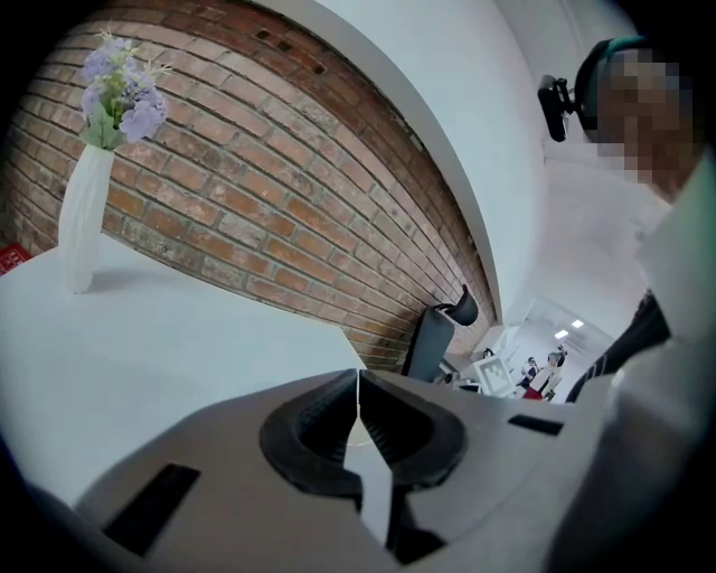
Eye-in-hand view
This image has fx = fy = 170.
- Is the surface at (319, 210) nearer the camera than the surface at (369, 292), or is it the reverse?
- the surface at (319, 210)
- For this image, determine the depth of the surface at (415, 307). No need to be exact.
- 84 centimeters
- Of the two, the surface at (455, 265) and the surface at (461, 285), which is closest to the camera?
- the surface at (455, 265)
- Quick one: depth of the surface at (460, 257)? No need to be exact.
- 87 centimeters
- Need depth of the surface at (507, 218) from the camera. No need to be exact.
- 73 centimeters
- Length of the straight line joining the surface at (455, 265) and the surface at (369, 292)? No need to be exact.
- 58 centimeters
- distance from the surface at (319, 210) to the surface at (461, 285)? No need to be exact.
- 100 centimeters
